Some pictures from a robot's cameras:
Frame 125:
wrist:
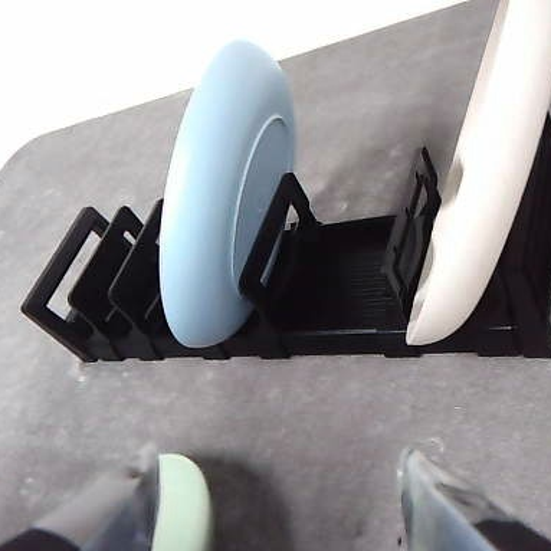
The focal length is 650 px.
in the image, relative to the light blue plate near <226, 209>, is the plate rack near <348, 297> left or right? right
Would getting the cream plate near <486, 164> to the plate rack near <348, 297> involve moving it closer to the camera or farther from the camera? farther
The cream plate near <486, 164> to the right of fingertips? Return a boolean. true
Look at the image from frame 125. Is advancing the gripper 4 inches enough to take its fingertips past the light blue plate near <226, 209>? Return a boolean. false
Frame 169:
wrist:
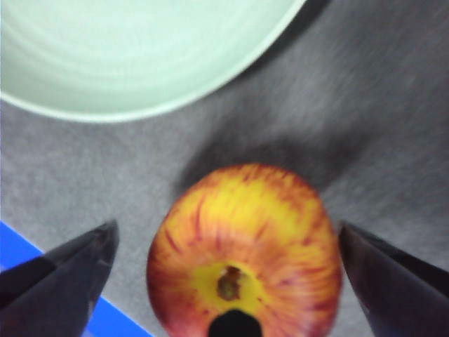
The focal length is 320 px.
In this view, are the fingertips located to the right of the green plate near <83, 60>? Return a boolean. true
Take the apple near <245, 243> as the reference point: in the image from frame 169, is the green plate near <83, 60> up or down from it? up
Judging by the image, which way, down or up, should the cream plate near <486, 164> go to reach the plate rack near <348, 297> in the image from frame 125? down
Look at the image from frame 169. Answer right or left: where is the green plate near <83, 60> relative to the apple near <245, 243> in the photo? left
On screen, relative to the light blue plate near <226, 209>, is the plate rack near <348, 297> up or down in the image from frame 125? down
